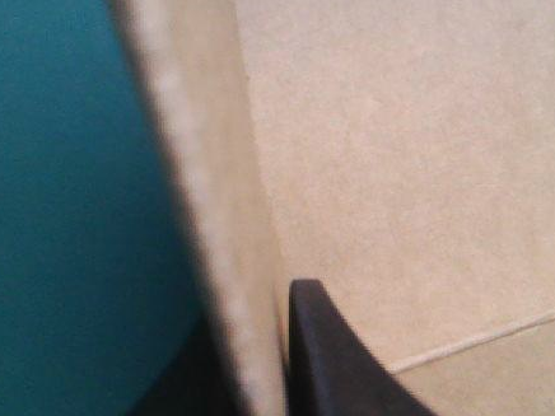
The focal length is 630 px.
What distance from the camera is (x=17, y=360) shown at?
242 mm

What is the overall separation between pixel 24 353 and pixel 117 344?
0.035 m

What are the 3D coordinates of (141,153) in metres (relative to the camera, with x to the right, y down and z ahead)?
(-0.051, -0.020, 0.233)

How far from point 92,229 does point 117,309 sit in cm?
3.2

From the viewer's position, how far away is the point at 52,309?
0.239 meters

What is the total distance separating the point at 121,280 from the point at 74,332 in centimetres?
2.7

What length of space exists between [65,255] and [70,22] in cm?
8.6

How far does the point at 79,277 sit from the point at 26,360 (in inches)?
1.48

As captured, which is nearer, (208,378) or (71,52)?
(208,378)

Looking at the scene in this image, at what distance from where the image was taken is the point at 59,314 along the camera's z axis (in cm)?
24.0

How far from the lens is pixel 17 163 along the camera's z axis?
231mm

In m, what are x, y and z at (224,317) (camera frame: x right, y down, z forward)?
(-0.006, 0.012, 0.072)

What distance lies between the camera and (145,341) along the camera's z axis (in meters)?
0.243

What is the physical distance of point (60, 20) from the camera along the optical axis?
22.4cm

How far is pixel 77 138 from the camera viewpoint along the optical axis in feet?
0.753

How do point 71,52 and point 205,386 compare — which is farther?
point 71,52

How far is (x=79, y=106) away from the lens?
22.8 cm

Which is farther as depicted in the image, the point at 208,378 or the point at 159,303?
the point at 159,303

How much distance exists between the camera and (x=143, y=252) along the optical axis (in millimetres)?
238

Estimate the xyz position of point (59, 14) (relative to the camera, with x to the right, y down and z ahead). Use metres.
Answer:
(-0.079, -0.070, 0.224)

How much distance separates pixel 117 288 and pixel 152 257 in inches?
0.68
